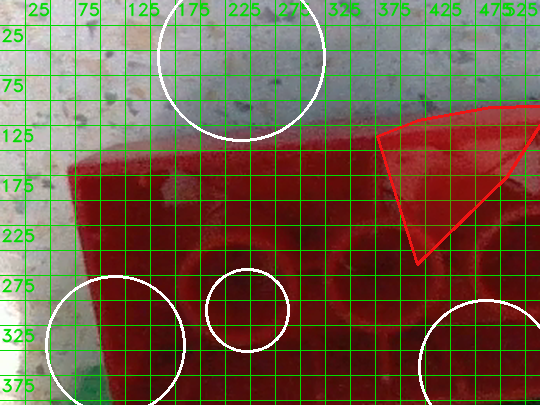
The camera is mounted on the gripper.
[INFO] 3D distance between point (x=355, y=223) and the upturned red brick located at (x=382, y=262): 14mm
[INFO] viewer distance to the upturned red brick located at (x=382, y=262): 79mm
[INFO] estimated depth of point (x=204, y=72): 83mm
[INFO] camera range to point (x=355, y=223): 67mm
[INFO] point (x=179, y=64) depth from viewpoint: 83mm
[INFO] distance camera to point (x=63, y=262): 90mm
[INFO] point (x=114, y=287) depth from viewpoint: 71mm
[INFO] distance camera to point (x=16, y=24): 82mm
